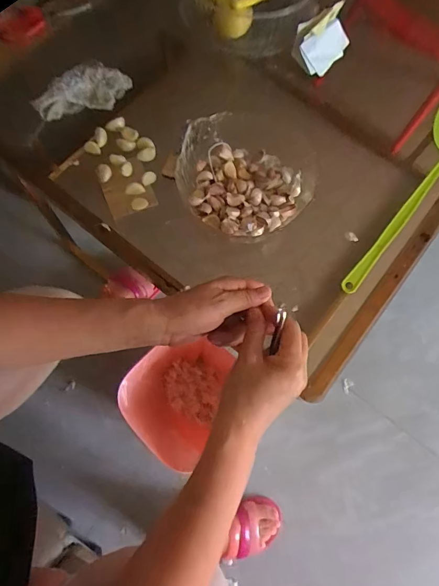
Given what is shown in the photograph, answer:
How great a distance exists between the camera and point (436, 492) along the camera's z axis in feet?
2.742

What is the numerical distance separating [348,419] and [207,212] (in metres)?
0.626

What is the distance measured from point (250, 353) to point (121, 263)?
26.76 inches

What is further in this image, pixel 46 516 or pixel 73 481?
pixel 73 481

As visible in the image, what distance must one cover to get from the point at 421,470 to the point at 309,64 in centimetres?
87.1

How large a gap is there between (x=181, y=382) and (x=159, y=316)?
0.465 m

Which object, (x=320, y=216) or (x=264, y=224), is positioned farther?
(x=320, y=216)

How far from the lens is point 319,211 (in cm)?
103.5

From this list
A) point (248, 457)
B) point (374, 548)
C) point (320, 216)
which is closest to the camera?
point (248, 457)

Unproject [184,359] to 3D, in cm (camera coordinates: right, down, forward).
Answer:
(-7.4, 14.2, 80.3)

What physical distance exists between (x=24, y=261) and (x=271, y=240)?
2.423 ft

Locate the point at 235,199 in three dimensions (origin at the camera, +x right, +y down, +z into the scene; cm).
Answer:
(2.3, -13.4, 54.0)

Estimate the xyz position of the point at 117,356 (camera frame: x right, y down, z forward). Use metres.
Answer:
(-0.235, 0.146, 0.867)

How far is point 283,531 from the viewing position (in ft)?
2.684

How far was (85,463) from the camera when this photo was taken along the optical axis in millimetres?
846

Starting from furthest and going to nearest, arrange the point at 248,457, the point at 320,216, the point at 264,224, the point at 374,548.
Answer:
1. the point at 320,216
2. the point at 374,548
3. the point at 264,224
4. the point at 248,457

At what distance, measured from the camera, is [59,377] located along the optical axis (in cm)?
85.4

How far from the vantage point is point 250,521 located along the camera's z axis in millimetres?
768

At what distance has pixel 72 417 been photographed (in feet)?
2.814

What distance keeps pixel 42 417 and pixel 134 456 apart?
0.224 m

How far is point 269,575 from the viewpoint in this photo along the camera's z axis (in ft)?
2.595

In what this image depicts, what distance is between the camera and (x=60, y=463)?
2.745 feet

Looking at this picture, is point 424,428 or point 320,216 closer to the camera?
point 424,428
